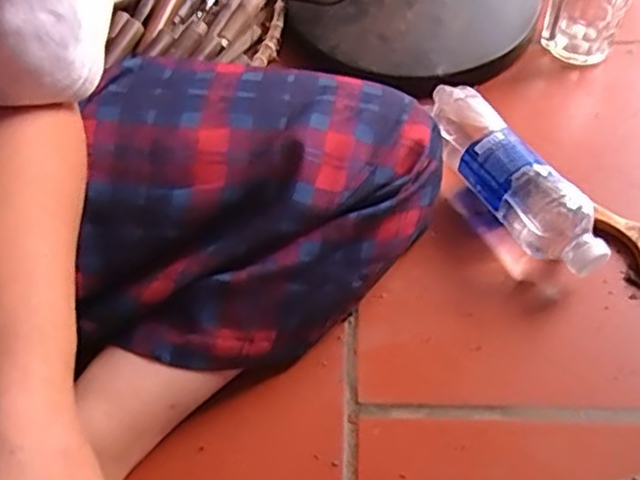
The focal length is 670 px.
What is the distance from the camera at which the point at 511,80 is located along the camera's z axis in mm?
697

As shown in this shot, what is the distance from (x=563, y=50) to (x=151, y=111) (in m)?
0.453

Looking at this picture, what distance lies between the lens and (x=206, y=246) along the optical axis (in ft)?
1.519

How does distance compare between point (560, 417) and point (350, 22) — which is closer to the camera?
point (560, 417)

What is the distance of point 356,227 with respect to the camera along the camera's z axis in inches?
18.79

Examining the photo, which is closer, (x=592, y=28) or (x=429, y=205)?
(x=429, y=205)

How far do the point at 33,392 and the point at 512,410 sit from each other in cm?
36.6

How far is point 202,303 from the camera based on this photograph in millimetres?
463

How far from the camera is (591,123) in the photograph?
65.7 centimetres

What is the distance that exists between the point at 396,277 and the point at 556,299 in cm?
13.0

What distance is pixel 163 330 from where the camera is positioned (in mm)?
466

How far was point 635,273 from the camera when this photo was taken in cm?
55.3

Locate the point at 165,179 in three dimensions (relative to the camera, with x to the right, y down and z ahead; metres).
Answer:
(-0.105, -0.041, 0.458)

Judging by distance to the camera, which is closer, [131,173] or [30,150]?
[30,150]

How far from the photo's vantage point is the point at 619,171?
2.024 feet

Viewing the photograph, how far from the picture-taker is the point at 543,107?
67.7cm

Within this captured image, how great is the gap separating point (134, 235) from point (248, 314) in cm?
9.7

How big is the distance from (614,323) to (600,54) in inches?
12.21

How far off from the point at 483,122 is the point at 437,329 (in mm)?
191

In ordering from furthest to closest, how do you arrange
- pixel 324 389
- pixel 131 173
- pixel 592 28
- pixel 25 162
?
pixel 592 28, pixel 324 389, pixel 131 173, pixel 25 162

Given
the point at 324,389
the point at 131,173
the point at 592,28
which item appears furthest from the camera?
the point at 592,28

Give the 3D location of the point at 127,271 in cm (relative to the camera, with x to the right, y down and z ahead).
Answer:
(-13.5, 2.2, 47.4)

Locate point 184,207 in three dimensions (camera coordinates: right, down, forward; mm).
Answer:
(-93, -23, 462)
